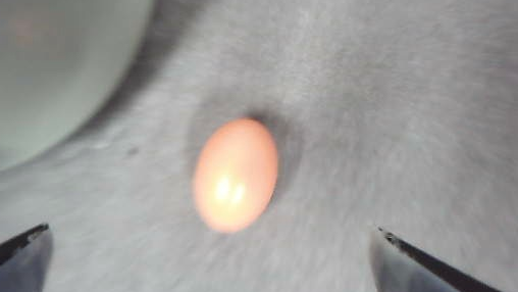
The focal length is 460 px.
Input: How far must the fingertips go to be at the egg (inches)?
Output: approx 3.8 inches
